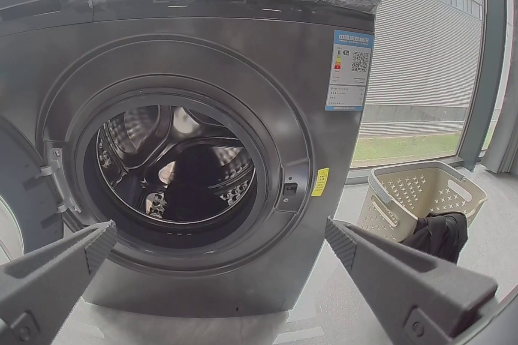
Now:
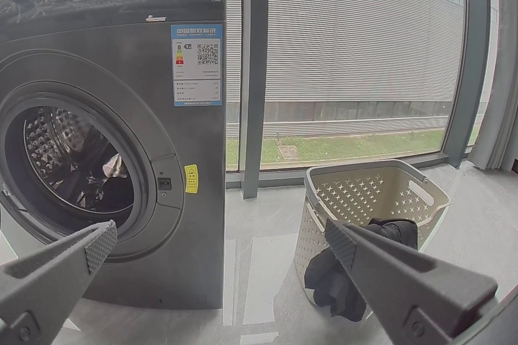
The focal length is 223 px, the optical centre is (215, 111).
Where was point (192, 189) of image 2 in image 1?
[317, 193]
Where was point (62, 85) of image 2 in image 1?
[196, 80]
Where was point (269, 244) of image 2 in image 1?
hidden
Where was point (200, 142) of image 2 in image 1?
[336, 146]
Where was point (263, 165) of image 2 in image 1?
hidden
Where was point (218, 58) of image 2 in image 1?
[367, 67]
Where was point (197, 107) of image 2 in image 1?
[343, 112]
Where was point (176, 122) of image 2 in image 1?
[322, 126]
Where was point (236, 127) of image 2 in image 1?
hidden
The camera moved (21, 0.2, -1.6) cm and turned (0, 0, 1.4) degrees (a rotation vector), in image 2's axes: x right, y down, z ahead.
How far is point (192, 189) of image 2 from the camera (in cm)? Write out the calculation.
Match in image 1: (317, 193)
Lens distortion: too large to triangulate
Estimated depth ≈ 35.4 cm
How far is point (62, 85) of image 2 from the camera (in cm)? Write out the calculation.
Match in image 1: (196, 80)
Lens distortion: too large to triangulate
Estimated depth ≈ 30.3 cm
